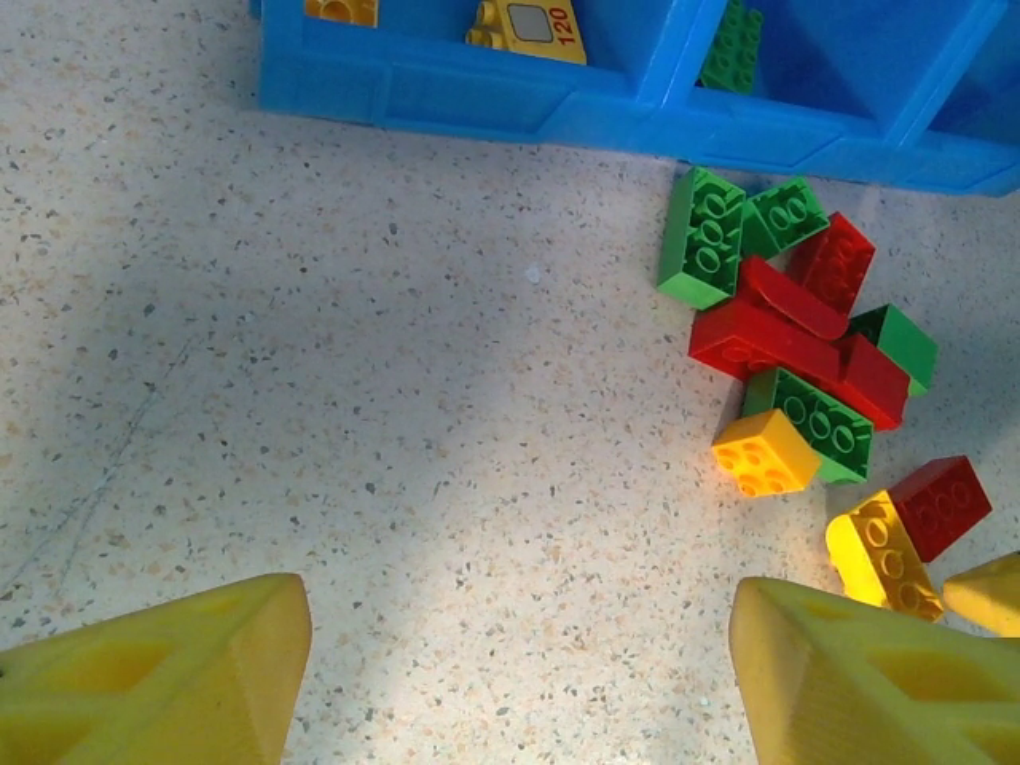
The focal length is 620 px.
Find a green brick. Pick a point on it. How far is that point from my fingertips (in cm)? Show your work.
Where the fingertips would meet: at (518, 609), depth ≈ 9.3 cm
Green brick: at (698, 262), depth ≈ 28.6 cm
Forward = object depth - fingertip depth = 28.6 - 9.3 = 19.3 cm
Right of the fingertips ≈ 8.6 cm
Down from the fingertips ≈ -8.9 cm
Straight-line distance = √(forward² + right² + down²) = √(19.3² + 8.6² + (-8.9)²) = 22.9 cm
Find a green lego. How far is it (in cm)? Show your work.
Location: (883, 325)
Opposite edges: (868, 312), (931, 378)
Span in pixels = √((931 - 868)² + (378 - 312)²) = 91 px
True span ≈ 4.5 cm
Depth = focal length × true span / span in pixels = 620 × 4.5 / 91 = 30.7 cm
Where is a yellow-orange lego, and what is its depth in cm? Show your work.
Location: (770, 461)
Opposite edges: (737, 421), (793, 490)
Span in pixels = √((793 - 737)² + (490 - 421)²) = 89 px
True span ≈ 3.8 cm
Depth = focal length × true span / span in pixels = 620 × 3.8 / 89 = 26.5 cm
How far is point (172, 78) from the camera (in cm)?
23.4
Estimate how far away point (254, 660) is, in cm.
7.6
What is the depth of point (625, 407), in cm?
27.6
